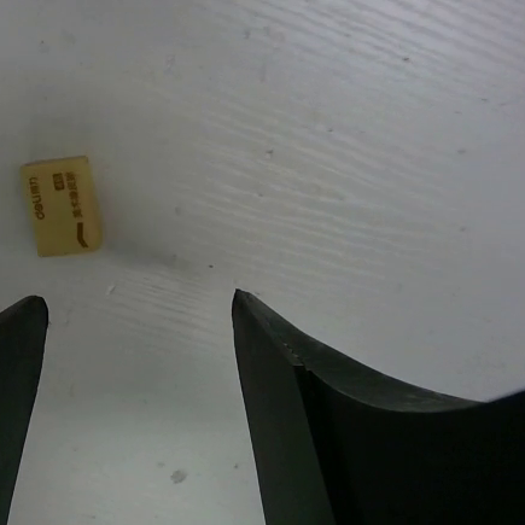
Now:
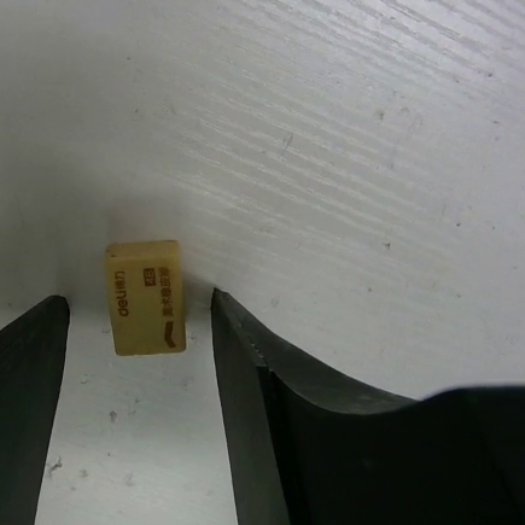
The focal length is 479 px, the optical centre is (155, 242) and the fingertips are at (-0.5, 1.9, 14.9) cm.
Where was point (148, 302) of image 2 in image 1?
[60, 205]
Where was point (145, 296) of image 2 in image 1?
[56, 199]
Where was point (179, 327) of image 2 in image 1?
[90, 229]
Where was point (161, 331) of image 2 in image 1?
[73, 232]
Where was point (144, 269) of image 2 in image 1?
[53, 175]
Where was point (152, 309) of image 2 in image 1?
[64, 212]
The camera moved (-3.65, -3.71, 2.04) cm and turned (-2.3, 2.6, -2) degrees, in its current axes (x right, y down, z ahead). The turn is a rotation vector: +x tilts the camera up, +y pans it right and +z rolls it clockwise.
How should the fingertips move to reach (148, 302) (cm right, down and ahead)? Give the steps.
Match in image 1: (60, 205)
Lens distortion: small
Corrected for the turn = (60, 205) rotated by (2.3, -2.6, 2) degrees = (38, 181)
Shift in y = 181 - 302 = -121 px
Pixels from centre = 181 - 242 = -61 px
Depth = (focal length * move down - pixels from centre * move ahead) / shift = (479 * (-3.71) - (-61) * 2.04) / (-121) = (-1777.09 - (-124.44)) / (-121) = -1652.65 / (-121) = 13.7 cm
Right of the camera = (x - centre x) * depth / focal length = (148 - 155) * 13.7 / 479 = -0.2 cm
Down from the camera = (y - centre y) * depth / focal length = (302 - 242) * 13.7 / 479 = 1.7 cm
Offset = (right, down, depth) - fingertips = (-0.2, 1.7, 13.7) - (-0.5, 1.9, 14.9) = (0.3, -0.2, -1.2) cm
Is that point where the fingertips would close? maybe
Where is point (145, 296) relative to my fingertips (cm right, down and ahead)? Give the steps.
Match in image 1: (56, 199)
Lens distortion: small
Corrected for the turn = (56, 199) rotated by (2.3, -2.6, 2) degrees = (35, 175)
Shift in y = 175 - 296 = -121 px
Pixels from centre = 175 - 242 = -67 px
Depth = (focal length * move down - pixels from centre * move ahead) / shift = (479 * (-3.71) - (-67) * 2.04) / (-121) = (-1777.09 - (-136.68)) / (-121) = -1640.41 / (-121) = 13.6 cm
Right of the camera = (x - centre x) * depth / focal length = (145 - 155) * 13.6 / 479 = -0.3 cm
Down from the camera = (y - centre y) * depth / focal length = (296 - 242) * 13.6 / 479 = 1.5 cm
Offset = (right, down, depth) - fingertips = (-0.3, 1.5, 13.6) - (-0.5, 1.9, 14.9) = (0.2, -0.4, -1.3) cm
Is that point where the fingertips would close? maybe
